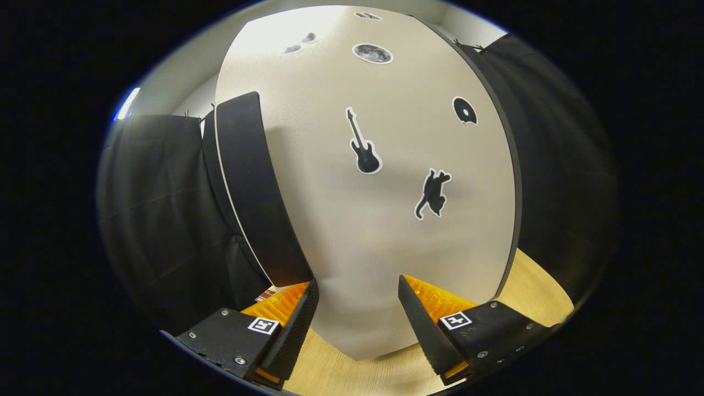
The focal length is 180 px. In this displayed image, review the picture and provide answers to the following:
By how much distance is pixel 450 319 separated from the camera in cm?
6.6

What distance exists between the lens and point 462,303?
8.7 cm

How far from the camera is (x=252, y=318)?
0.068 m

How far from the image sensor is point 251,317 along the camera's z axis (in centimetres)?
6.8

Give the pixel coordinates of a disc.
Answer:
(465, 110)

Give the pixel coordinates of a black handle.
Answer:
(256, 192)

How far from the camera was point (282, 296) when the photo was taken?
0.107 m

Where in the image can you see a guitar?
(363,143)

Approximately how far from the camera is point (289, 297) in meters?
0.109

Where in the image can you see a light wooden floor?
(352,374)

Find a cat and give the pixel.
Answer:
[433, 193]

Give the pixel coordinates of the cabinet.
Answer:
(374, 231)
